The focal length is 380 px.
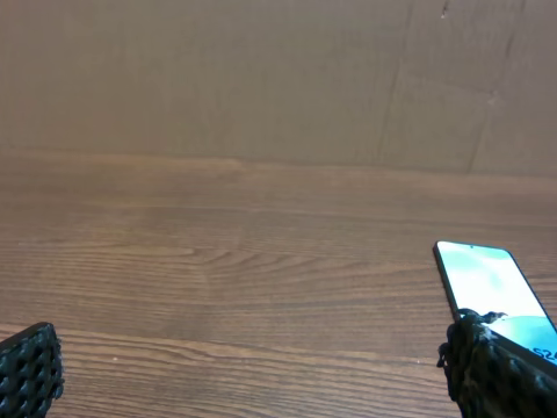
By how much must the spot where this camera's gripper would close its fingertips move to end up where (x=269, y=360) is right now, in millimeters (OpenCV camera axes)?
(3, 82, 194)

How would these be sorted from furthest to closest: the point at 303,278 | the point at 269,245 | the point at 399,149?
the point at 399,149, the point at 269,245, the point at 303,278

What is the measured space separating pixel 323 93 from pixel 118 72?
31.5cm

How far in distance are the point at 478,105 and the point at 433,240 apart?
0.27 metres

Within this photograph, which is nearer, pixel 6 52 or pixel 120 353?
pixel 120 353

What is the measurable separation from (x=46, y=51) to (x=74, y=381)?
20.11 inches

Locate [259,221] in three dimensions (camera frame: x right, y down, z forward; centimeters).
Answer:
(-2.4, 1.5, 46.2)

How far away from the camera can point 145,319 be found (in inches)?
12.30

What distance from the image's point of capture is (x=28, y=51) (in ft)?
1.79

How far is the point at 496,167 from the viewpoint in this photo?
63.5cm

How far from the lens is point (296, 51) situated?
55.1 centimetres

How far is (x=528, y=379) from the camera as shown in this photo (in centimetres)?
7.3

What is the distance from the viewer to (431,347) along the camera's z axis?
0.32 meters

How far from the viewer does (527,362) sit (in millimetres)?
75

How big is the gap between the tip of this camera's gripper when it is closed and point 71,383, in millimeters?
230

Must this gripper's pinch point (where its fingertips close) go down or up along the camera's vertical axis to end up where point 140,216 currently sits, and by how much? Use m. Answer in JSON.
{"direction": "up", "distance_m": 0.025}

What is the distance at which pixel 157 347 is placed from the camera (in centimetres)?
28.9

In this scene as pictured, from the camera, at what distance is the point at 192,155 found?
624mm

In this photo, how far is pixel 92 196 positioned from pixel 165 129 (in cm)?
17.6

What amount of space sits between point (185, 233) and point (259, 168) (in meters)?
0.21

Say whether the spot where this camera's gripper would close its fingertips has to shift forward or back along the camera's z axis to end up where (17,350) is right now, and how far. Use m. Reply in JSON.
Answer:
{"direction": "back", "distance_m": 0.024}

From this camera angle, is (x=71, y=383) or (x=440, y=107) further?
(x=440, y=107)

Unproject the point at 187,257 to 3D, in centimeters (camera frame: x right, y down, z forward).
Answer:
(-9.6, 5.1, 39.0)

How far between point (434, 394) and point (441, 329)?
2.68 inches

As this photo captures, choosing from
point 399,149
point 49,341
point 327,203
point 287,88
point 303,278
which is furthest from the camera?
point 399,149

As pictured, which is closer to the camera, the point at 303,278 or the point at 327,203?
the point at 303,278

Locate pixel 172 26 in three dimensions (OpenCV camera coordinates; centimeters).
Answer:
(-15.4, -26.5, 53.2)
